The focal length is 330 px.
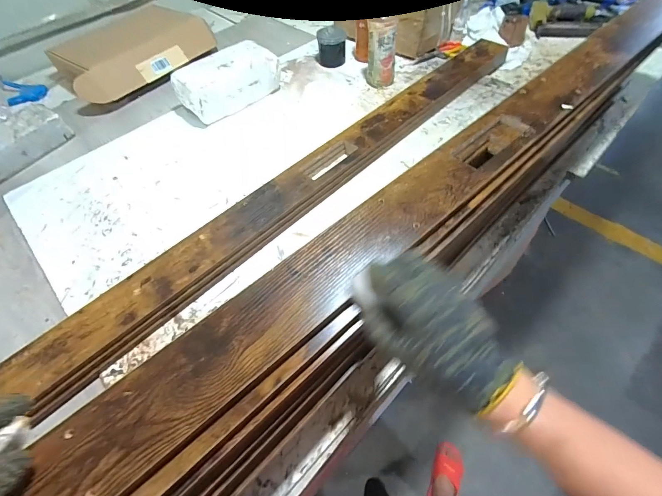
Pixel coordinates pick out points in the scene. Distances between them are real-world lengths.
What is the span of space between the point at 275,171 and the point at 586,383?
4.758 feet

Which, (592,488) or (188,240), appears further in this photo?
(188,240)

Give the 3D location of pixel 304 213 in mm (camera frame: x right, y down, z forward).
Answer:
(-51, -65, 623)

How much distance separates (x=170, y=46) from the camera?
94.8cm

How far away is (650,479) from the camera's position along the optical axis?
0.757 ft

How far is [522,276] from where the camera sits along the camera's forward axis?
1515mm

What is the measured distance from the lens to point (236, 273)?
22.45 inches

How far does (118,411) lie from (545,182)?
29.67 inches

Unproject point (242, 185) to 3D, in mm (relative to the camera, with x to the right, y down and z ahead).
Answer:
(-191, -134, 714)

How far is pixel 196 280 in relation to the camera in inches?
20.72

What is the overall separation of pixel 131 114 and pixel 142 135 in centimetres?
10.9

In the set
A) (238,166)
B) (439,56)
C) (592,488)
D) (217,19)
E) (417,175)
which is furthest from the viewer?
(217,19)

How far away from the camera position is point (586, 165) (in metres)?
0.692

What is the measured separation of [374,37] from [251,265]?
62.7cm

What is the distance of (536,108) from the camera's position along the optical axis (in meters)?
0.507

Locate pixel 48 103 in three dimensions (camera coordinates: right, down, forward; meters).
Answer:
(-0.823, -0.420, 0.960)

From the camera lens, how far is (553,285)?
5.146ft

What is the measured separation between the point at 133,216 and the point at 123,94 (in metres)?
0.443

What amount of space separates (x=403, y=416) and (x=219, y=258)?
97.4 centimetres

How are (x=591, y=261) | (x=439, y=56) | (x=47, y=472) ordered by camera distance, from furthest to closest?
(x=591, y=261)
(x=439, y=56)
(x=47, y=472)

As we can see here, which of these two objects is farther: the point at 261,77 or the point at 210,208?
the point at 261,77

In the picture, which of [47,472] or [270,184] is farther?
[270,184]

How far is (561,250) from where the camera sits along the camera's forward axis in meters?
1.567
